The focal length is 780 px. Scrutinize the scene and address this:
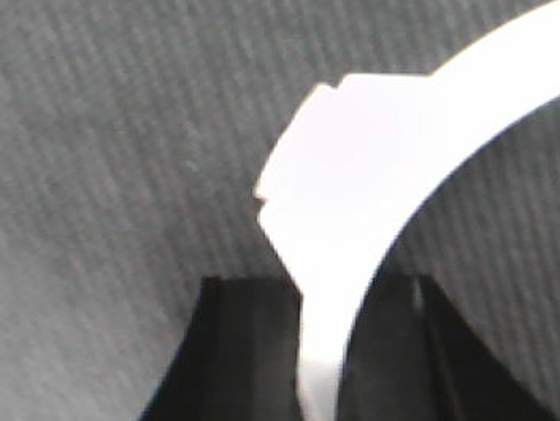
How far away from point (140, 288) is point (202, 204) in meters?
0.017

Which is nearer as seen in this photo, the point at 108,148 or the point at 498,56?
the point at 498,56

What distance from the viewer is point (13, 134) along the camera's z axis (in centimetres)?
11.6

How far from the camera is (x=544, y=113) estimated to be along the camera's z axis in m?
0.106

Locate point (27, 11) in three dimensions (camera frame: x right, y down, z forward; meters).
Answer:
(-0.035, -0.028, 0.109)

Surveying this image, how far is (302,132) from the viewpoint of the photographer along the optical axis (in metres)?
0.108

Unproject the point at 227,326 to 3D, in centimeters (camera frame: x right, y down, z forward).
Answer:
(-0.7, 1.5, 10.2)

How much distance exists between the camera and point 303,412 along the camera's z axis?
0.103 meters

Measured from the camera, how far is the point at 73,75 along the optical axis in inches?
4.40

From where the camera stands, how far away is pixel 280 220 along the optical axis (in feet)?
0.362

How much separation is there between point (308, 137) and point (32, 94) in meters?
0.041

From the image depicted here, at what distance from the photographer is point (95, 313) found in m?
0.127

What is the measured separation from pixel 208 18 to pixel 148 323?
4.9 cm

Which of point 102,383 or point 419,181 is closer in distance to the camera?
point 419,181

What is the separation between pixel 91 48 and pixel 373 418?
0.062 meters

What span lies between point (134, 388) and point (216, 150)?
43 millimetres

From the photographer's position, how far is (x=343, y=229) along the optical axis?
0.099 meters

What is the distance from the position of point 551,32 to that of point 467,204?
3.0 cm

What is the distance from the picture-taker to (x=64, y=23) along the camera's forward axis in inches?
4.29

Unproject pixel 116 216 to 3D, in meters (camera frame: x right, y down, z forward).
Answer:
(-0.024, 0.001, 0.120)

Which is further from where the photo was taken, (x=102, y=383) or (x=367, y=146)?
(x=102, y=383)
